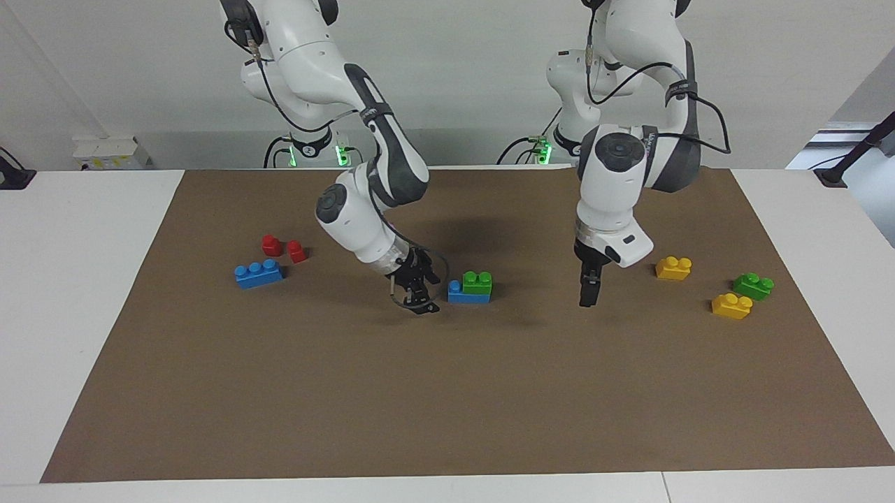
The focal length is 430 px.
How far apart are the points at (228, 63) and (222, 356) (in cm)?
122.5
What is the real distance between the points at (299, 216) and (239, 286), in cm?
23.9
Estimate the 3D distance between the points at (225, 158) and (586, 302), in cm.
183.9
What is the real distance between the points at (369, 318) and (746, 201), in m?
1.071
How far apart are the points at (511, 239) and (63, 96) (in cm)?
184.7
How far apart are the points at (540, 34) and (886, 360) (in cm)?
136.6
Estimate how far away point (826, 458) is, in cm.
81.2
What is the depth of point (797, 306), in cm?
100.3
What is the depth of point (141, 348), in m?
0.907
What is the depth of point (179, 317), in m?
0.953
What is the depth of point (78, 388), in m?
0.861
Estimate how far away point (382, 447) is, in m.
0.808
